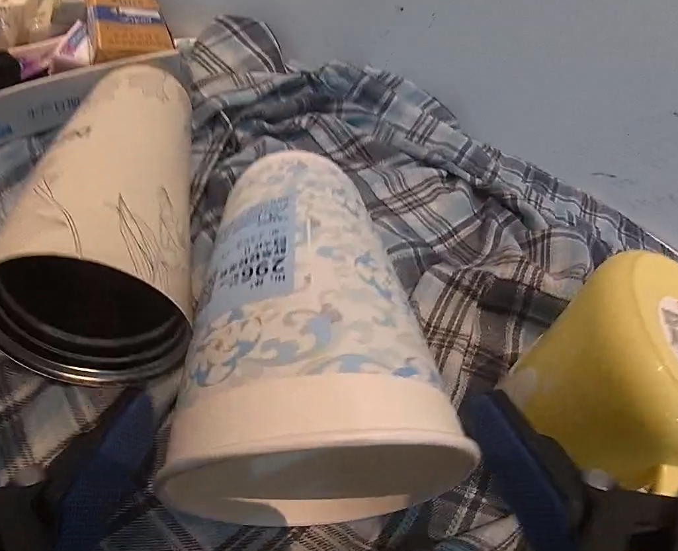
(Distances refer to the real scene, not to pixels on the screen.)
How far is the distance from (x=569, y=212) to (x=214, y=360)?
0.967 feet

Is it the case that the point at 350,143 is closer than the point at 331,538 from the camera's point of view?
No

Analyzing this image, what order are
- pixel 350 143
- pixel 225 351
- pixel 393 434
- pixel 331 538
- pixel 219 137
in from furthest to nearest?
pixel 350 143 → pixel 219 137 → pixel 331 538 → pixel 225 351 → pixel 393 434

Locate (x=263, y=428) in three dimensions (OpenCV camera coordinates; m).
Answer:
(-0.014, 0.029, 0.073)

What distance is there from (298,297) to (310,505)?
85 mm

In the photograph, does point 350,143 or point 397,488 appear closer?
point 397,488

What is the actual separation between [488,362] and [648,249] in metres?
0.235

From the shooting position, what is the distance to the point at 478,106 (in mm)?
310

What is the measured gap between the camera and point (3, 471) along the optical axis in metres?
0.107

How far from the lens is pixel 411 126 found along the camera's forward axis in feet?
0.956

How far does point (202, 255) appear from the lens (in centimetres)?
18.7

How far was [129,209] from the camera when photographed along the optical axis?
0.114 meters

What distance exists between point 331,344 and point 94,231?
0.240 feet

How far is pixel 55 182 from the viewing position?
10.7 centimetres

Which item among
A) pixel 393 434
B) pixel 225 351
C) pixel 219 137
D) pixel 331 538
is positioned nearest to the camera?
pixel 393 434

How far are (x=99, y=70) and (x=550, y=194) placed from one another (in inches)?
13.35

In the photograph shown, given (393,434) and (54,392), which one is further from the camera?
(54,392)

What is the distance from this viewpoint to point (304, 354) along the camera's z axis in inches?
3.36

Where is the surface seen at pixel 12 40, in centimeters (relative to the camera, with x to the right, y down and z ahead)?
(-25.4, -18.9, 20.2)

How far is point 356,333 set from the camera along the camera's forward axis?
3.64 inches

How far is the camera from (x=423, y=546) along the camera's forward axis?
123 mm

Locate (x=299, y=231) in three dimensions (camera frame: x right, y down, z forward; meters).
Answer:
(-0.012, -0.013, 0.121)

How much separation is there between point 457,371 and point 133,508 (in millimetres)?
145
